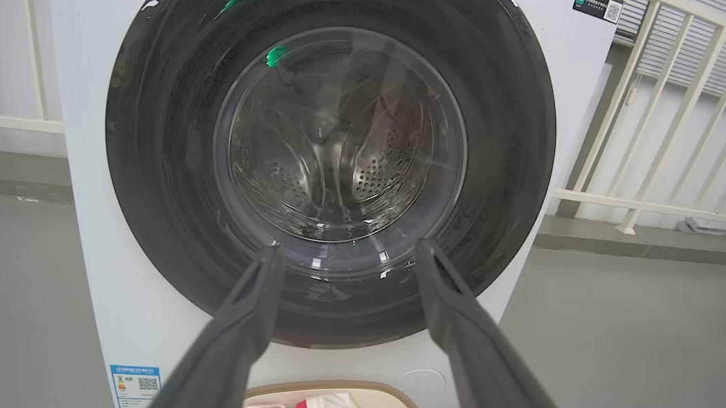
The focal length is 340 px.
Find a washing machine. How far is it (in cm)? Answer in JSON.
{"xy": [327, 97], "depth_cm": 37.0}
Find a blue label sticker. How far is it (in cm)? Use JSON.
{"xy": [135, 379], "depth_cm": 43.8}
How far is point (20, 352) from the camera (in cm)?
50.1
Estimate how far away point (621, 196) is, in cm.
115.1
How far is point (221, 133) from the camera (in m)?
0.347
